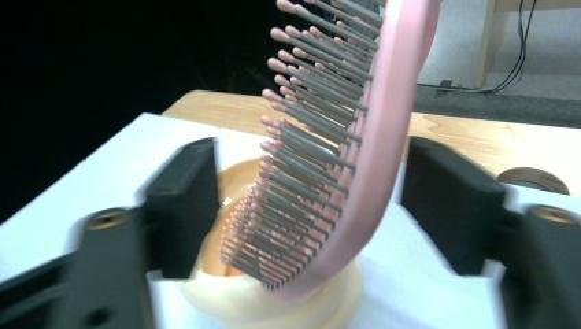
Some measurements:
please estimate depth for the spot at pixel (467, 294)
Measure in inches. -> 7.5
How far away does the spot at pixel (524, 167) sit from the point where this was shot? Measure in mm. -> 263
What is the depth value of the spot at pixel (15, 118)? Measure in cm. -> 86.4
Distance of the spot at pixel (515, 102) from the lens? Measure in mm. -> 1240
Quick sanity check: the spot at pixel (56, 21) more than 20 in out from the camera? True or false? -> true
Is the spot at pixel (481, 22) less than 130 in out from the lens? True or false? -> true
